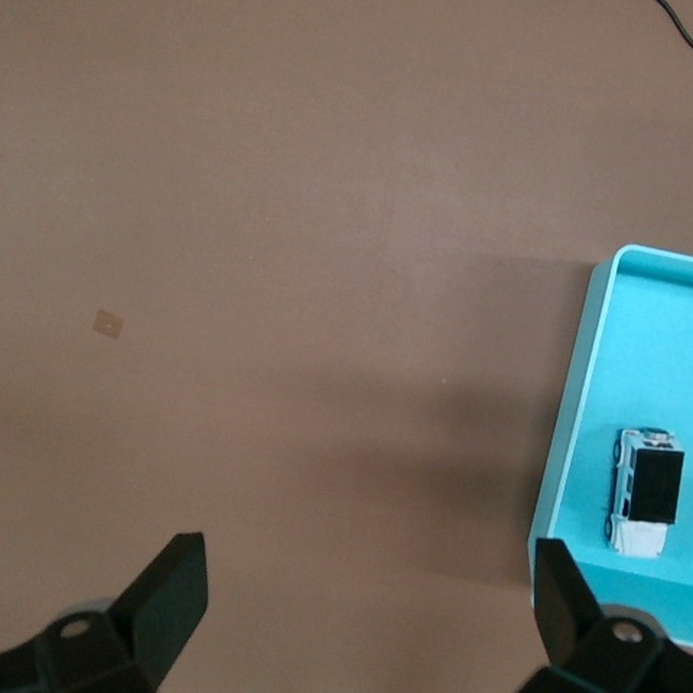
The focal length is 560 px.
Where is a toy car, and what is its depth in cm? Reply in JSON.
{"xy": [647, 454], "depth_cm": 50.7}
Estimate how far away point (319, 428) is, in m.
0.574
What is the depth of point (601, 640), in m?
0.103
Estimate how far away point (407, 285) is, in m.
0.553
